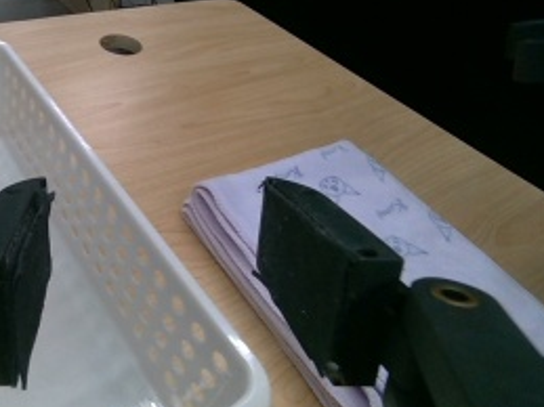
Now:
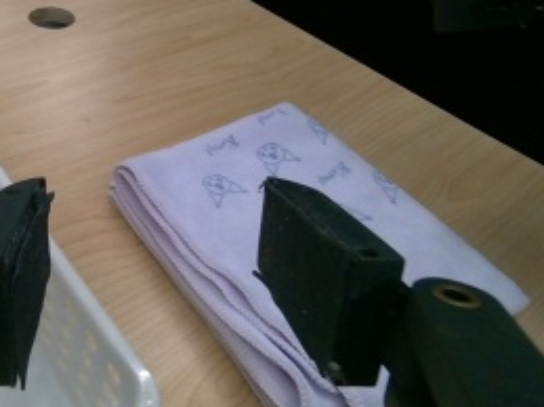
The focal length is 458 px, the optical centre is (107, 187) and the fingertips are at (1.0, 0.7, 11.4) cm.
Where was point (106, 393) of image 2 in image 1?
[205, 382]
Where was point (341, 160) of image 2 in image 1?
[398, 197]
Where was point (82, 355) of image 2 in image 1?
[182, 346]
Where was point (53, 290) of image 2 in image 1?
[156, 285]
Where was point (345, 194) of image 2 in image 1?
[402, 228]
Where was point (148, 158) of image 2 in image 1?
[221, 181]
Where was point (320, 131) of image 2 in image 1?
[378, 169]
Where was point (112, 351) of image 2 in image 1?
[222, 340]
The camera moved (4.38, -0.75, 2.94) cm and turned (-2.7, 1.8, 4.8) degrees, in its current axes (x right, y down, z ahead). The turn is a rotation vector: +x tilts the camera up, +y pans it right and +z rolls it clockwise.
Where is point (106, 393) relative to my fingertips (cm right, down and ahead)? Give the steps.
Match in image 1: (205, 382)
Lens distortion: small
With the camera's turn undone = (205, 382) rotated by (2.7, -1.8, -4.8) degrees = (203, 348)
Disparity in x = 203 - 106 = 97 px
Pixels from centre = 203 - 107 = 96 px
Depth = (focal length · move right - pixels from centre · move ahead) / disparity = (458 · 4.38 - 96 · 2.94) / 97 = (2006.04 - 282.24) / 97 = 1723.8 / 97 = 17.8 cm
Right of the camera = (x - centre x) · depth / focal length = (106 - 107) · 17.8 / 458 = 0.0 cm
Down from the camera = (y - centre y) · depth / focal length = (393 - 187) · 17.8 / 458 = 8.0 cm
From the fingertips = (right, down, depth) - fingertips = (0.0, 8.0, 17.8) - (1.0, 0.7, 11.4) = (-1.0, 7.3, 6.4) cm
If I closed now, would that point be between the fingertips? no
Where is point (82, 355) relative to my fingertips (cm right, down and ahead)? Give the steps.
Match in image 1: (182, 346)
Lens distortion: small
With the camera's turn undone = (182, 346) rotated by (2.7, -1.8, -4.8) degrees = (178, 315)
Disparity in x = 178 - 82 = 96 px
Pixels from centre = 178 - 107 = 71 px
Depth = (focal length · move right - pixels from centre · move ahead) / disparity = (458 · 4.38 - 71 · 2.94) / 96 = (2006.04 - 208.74) / 96 = 1797.3 / 96 = 18.7 cm
Right of the camera = (x - centre x) · depth / focal length = (82 - 107) · 18.7 / 458 = -1.0 cm
Down from the camera = (y - centre y) · depth / focal length = (355 - 187) · 18.7 / 458 = 6.9 cm
From the fingertips = (right, down, depth) - fingertips = (-1.0, 6.9, 18.7) - (1.0, 0.7, 11.4) = (-2.0, 6.2, 7.3) cm
If I closed now, would that point be between the fingertips? no
